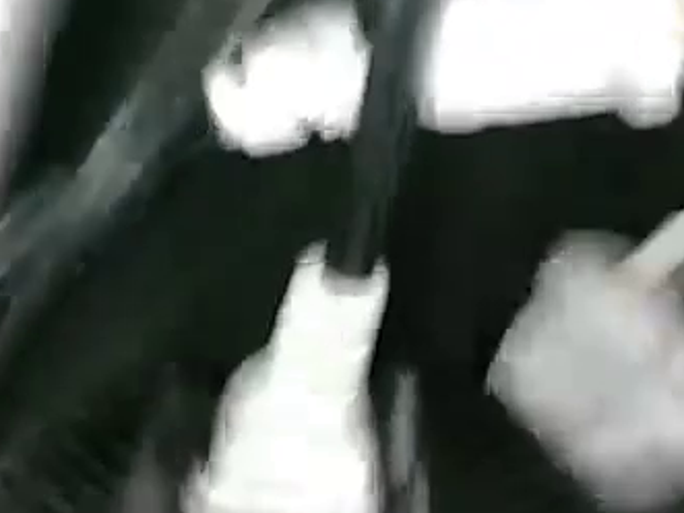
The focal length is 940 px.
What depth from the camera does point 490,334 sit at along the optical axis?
12.1cm

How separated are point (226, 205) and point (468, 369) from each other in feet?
0.121

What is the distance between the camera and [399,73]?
0.084 metres

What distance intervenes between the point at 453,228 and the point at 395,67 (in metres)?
0.033

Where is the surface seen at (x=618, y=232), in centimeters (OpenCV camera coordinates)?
(3.3, -0.3, 11.4)

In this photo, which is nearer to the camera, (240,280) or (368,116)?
(368,116)

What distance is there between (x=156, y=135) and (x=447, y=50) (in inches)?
1.41

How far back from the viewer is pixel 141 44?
0.324ft

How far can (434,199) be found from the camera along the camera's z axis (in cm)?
11.0

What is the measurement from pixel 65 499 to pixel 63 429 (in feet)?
0.039

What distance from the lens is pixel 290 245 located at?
4.42 inches

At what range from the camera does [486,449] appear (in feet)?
0.345

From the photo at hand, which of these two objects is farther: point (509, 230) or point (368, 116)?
point (509, 230)

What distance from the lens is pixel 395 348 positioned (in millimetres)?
121

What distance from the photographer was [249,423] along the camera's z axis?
112 mm

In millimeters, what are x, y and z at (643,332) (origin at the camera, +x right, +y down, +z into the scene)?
(33, 8, 106)

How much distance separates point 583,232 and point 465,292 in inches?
0.61

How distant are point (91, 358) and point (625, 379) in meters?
0.065

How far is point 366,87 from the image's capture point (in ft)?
0.285

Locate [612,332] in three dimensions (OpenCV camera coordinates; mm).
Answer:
(29, 8, 105)
